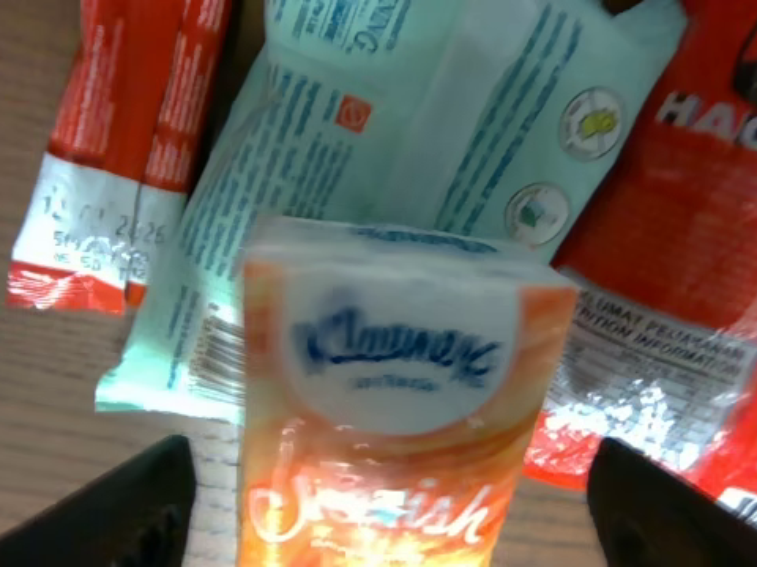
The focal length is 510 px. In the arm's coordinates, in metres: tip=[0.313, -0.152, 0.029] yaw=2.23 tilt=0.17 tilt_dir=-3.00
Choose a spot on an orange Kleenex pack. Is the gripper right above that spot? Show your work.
Orange Kleenex pack: at (406, 320)
Spot straight below the gripper: (381, 465)
Gap right in the picture ≈ 0.002 m
Gap up in the picture ≈ 0.034 m
Picture right, in the arm's axes = (cos(yaw), sin(yaw)) = (cos(2.23), sin(2.23)) = (-0.612, 0.790)
Picture up, in the arm's axes = (-sin(yaw), cos(yaw)) = (-0.790, -0.612)
Move = gap right × picture right + gap up × picture up = 0.002 × (-0.612, 0.790) + 0.034 × (-0.790, -0.612) = (-0.028, -0.019) m
Goal = tip + move = (0.313, -0.152) + (-0.028, -0.019) = (0.285, -0.171) m
Distance to move = √((-0.028)² + (-0.019)²) = 0.034 m
Lined up (within 0.02 m)? 0.034 ≥ 0.02, so no
